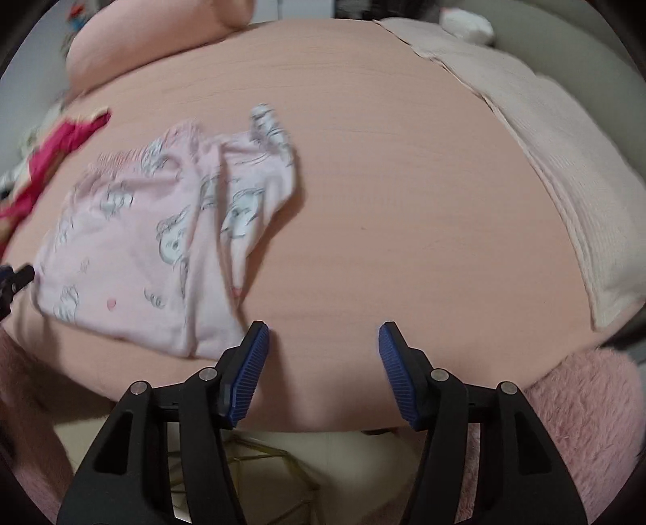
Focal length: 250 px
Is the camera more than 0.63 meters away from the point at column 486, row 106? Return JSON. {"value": false}
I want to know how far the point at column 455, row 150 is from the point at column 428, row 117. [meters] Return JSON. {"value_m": 0.08}
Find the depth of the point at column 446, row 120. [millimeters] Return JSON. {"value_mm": 291}
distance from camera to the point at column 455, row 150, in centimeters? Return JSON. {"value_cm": 26}
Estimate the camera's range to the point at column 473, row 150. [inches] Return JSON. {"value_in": 10}
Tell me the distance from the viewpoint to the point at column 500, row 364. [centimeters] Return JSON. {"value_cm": 14}
